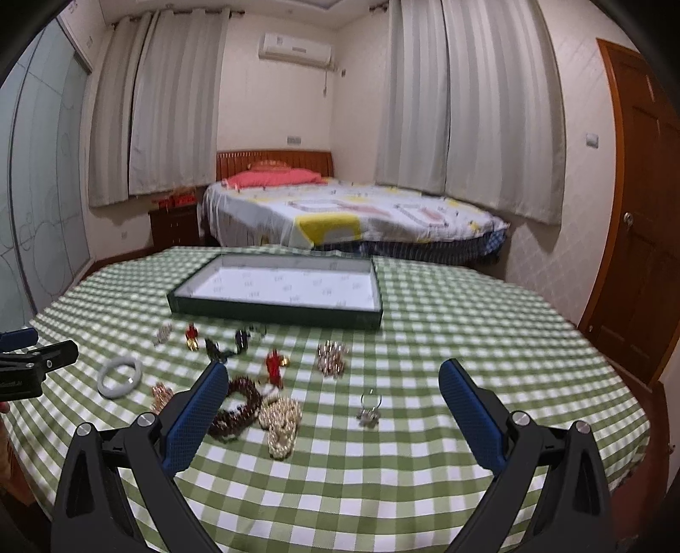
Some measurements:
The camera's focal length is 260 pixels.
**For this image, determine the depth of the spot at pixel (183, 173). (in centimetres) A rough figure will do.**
approx. 204 centimetres

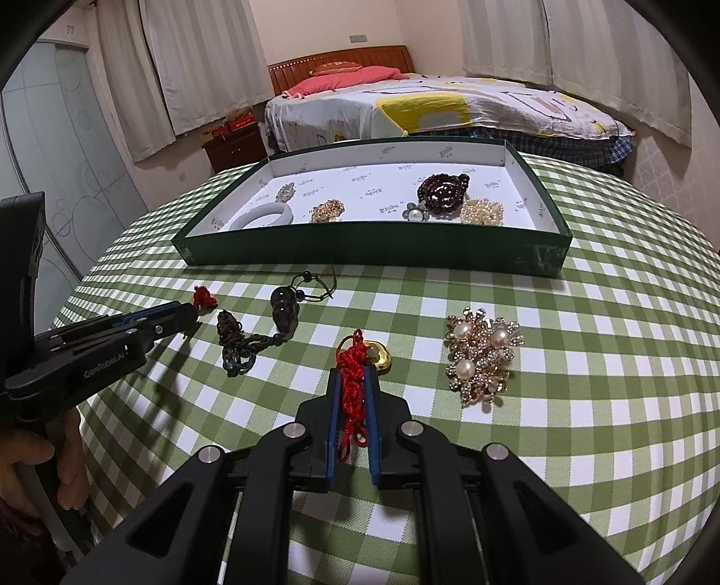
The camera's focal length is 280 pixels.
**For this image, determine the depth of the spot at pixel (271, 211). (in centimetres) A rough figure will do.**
approx. 28 centimetres

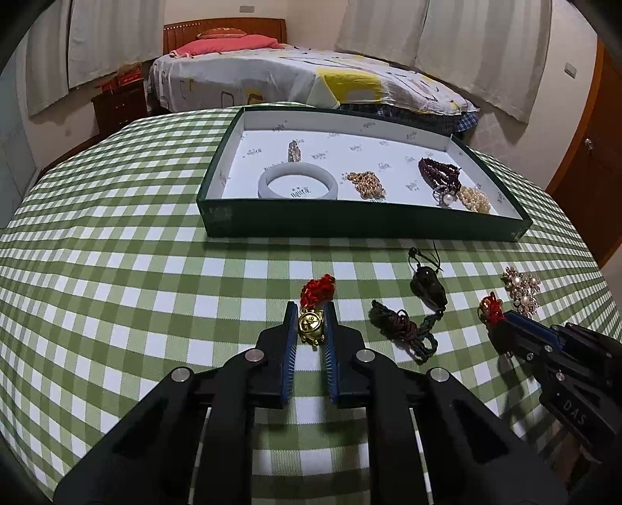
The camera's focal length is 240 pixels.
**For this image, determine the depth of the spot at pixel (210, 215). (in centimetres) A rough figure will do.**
approx. 15 centimetres

